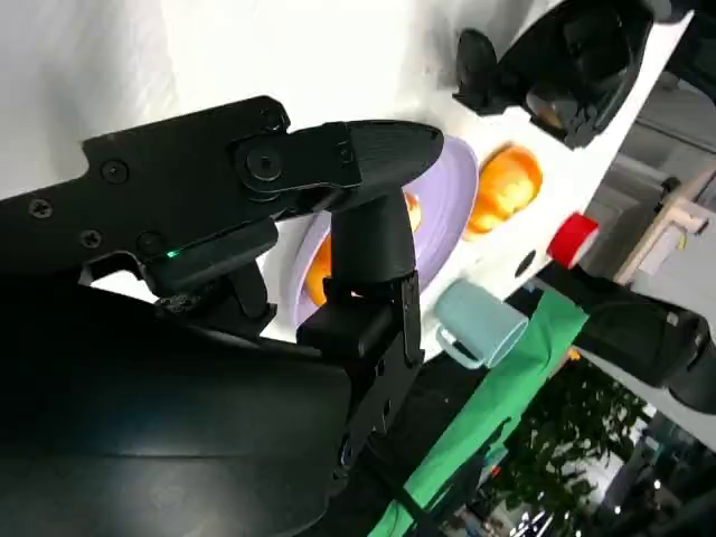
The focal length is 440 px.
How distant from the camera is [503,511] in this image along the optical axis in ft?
14.693

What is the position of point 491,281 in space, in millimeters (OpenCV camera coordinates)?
(205, 13, 674)

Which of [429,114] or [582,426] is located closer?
[429,114]

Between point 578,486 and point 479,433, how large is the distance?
4.252 metres

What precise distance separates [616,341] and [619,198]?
970mm

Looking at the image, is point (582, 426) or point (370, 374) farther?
point (582, 426)

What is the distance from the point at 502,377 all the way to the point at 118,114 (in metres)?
1.054

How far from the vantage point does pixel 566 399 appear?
4.453m

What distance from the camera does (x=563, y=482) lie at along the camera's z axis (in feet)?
14.331

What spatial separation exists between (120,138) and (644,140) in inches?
102.71

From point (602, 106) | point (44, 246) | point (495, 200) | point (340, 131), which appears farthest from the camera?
point (495, 200)

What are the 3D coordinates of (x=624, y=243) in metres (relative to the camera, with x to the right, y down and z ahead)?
(1.248, -0.138, 2.037)

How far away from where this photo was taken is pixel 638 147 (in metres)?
2.134

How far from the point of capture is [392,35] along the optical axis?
0.240 metres

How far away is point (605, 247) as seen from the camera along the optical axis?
6.778 ft

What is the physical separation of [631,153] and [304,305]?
2361 mm

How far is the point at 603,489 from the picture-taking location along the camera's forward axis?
4.394 meters

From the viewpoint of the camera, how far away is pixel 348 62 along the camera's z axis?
230 mm

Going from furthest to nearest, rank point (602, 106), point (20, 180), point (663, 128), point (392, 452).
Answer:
point (663, 128) → point (392, 452) → point (602, 106) → point (20, 180)

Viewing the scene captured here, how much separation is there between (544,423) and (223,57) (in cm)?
495.6

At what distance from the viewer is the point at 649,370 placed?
1.335 metres

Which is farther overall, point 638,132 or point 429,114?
point 638,132

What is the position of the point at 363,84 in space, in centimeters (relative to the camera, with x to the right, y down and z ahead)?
(0.3, -10.6, 24.7)
